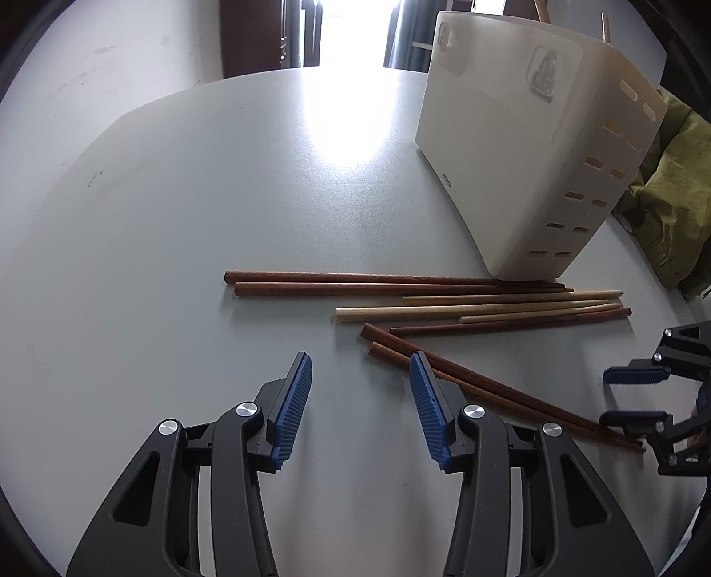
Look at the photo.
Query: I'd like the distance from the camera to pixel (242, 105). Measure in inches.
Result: 14 inches.
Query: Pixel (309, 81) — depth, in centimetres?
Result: 45 centimetres.
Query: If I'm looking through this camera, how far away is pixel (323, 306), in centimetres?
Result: 15 centimetres.
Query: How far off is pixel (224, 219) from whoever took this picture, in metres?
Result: 0.18 metres.
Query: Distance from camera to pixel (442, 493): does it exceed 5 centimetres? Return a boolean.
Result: True
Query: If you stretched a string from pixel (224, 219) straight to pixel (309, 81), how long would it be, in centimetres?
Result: 47 centimetres.
